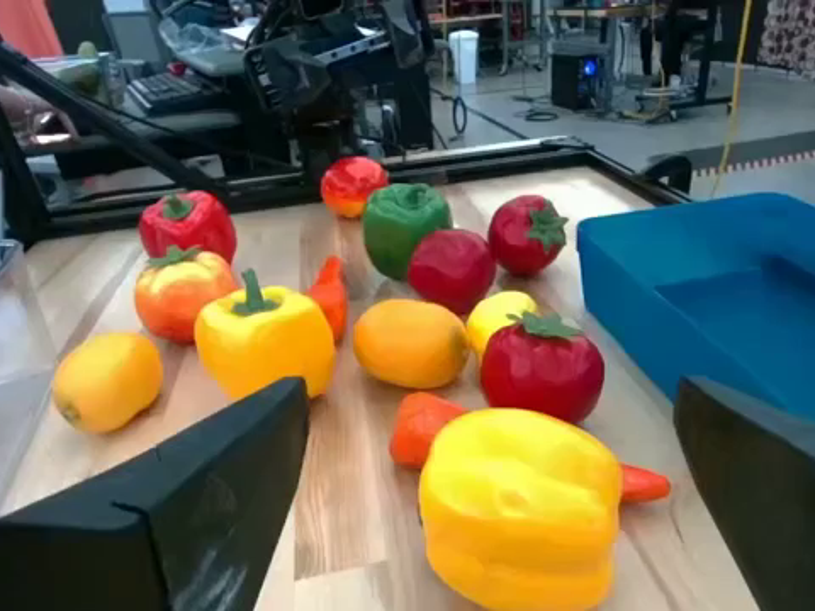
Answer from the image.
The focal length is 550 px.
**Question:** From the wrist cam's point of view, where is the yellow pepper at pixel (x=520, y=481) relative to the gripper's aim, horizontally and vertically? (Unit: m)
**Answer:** right 0.018 m, then down 0.076 m

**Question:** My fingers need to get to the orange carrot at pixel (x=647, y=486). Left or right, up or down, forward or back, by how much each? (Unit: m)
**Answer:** right 0.087 m, then down 0.115 m, then forward 0.122 m

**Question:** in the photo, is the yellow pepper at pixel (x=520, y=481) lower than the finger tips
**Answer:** yes

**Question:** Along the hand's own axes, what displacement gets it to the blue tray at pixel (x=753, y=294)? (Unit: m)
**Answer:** right 0.237 m, then down 0.085 m, then forward 0.320 m

